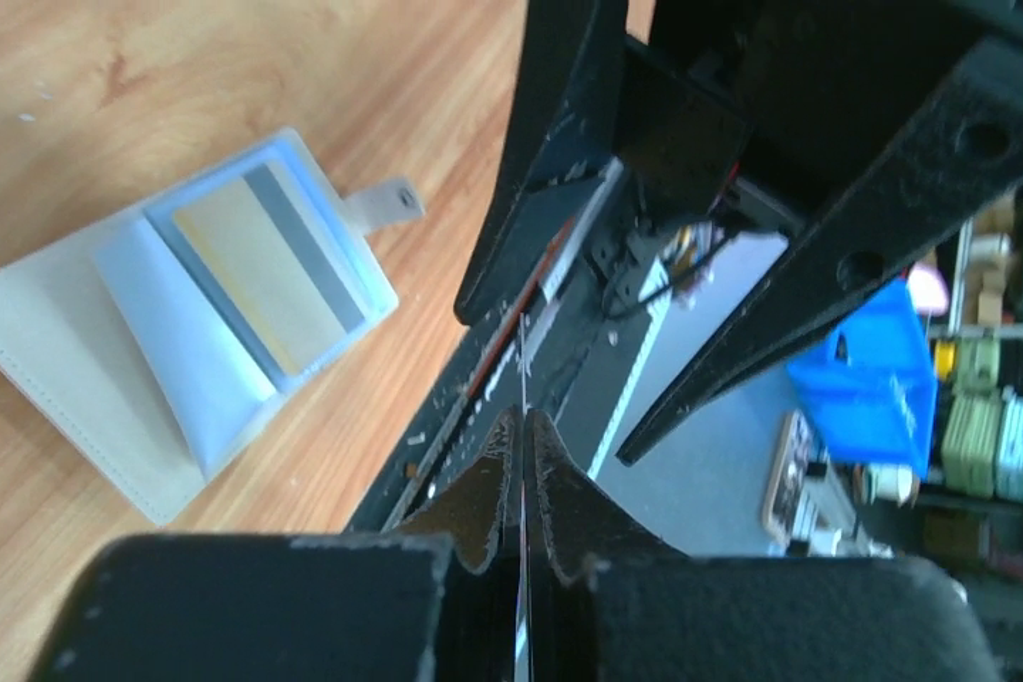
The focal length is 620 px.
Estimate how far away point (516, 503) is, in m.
0.088
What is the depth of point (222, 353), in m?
0.258
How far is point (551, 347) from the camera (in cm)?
42.9
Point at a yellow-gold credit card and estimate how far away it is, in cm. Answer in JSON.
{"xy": [255, 274], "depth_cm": 27.0}
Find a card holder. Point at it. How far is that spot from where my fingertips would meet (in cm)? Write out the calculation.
Where the fingertips would meet: pixel (523, 419), depth ≈ 14.9 cm
Card holder: pixel (50, 348), depth ≈ 20.5 cm
Ahead = object depth − fingertip depth = 20.5 − 14.9 = 5.6 cm
Right of the fingertips ≈ -16.1 cm
Down from the fingertips ≈ -1.7 cm
Total distance = √(ahead² + right² + down²) = √(5.6² + (-16.1)² + (-1.7)²) = 17.1 cm
